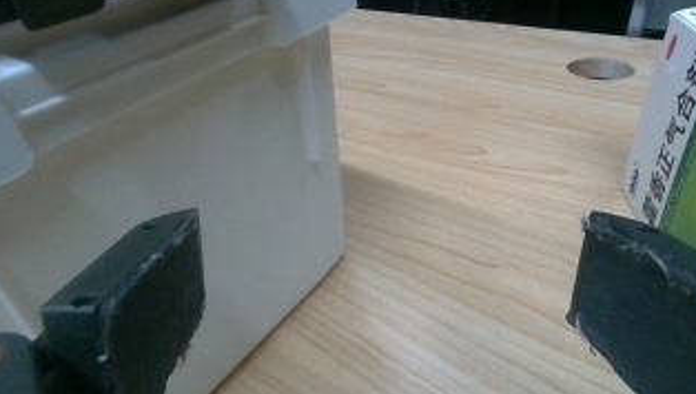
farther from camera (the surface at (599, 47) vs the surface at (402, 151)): The surface at (599, 47).
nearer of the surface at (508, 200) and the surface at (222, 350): The surface at (222, 350).
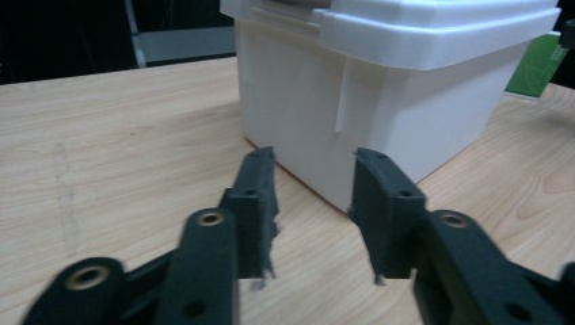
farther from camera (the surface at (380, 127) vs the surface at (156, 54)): The surface at (156, 54).
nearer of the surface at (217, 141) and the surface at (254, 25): The surface at (254, 25).
